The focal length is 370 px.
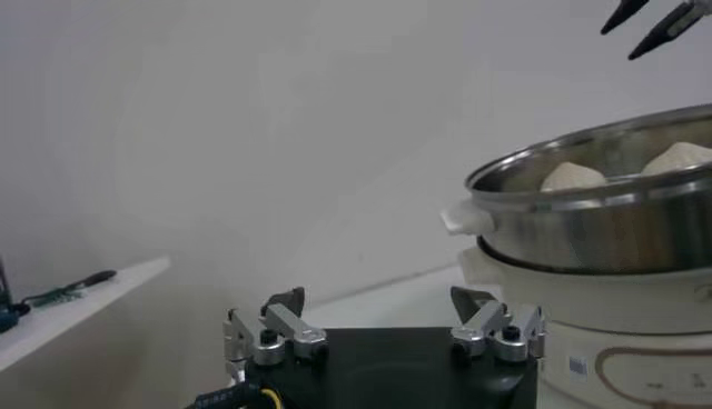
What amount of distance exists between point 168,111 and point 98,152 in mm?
175

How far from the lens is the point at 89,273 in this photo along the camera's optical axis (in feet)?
2.598

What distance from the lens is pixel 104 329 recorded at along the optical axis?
2.704ft

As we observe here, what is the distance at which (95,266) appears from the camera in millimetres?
789

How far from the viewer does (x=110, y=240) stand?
2.549ft

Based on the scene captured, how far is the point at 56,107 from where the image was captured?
724 millimetres

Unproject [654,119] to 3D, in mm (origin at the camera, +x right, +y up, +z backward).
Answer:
(364, 109, -446)

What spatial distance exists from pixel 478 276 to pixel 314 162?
43.4cm

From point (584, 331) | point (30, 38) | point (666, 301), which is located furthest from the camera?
point (30, 38)

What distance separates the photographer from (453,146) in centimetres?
70.9

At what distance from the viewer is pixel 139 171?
74.3 centimetres

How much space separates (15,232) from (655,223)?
1.089 m

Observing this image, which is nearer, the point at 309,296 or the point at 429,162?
the point at 429,162

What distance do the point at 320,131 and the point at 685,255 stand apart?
0.582 metres

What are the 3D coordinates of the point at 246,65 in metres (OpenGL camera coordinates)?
(-0.216, 0.272, -0.694)

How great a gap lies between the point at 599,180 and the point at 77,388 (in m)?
1.146

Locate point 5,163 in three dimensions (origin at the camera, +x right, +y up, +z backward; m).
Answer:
(-0.735, 0.091, -0.751)

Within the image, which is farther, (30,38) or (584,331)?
(30,38)

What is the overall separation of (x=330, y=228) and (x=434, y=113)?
0.304m

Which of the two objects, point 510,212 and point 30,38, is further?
point 30,38

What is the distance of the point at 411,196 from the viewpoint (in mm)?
732

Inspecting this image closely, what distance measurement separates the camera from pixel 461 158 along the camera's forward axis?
2.338 ft

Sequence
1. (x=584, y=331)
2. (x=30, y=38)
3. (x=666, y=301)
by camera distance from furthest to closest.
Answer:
(x=30, y=38) → (x=584, y=331) → (x=666, y=301)
